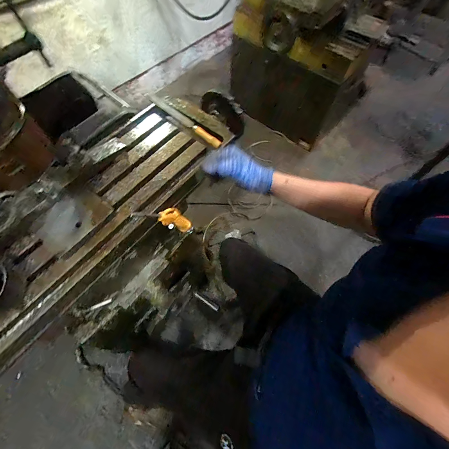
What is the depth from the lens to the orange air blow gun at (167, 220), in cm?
57.3
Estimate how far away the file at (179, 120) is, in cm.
63.4
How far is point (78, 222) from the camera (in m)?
0.488
